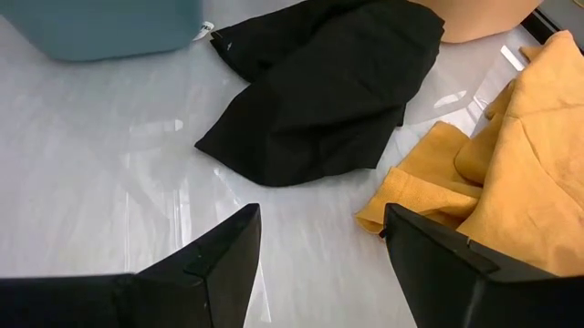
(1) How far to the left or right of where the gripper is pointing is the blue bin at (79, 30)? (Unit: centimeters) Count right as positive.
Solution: -18.9
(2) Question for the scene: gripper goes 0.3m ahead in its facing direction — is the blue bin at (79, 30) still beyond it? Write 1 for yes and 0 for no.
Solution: 0
